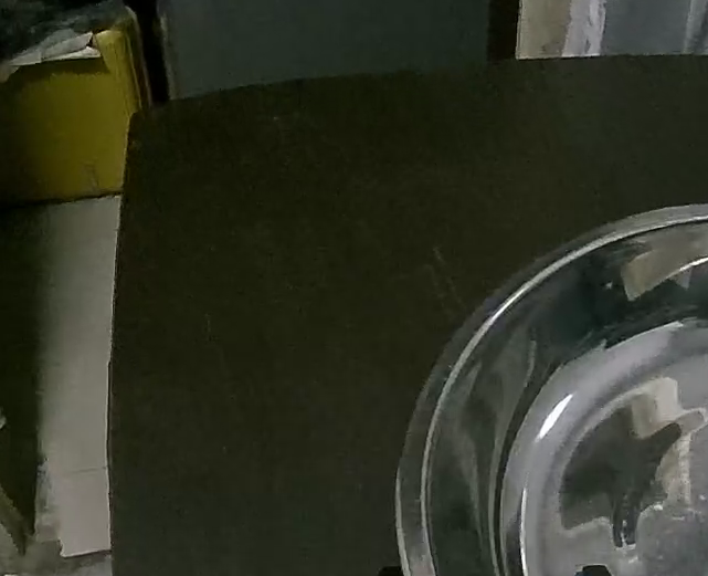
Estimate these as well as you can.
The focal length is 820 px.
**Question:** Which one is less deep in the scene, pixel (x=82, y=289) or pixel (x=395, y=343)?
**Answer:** pixel (x=395, y=343)

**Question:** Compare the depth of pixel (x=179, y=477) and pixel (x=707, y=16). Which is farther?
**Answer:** pixel (x=707, y=16)

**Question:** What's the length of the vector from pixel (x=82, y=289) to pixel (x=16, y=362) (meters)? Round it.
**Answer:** about 0.2 meters

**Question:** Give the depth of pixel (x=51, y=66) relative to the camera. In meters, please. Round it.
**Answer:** about 1.5 meters

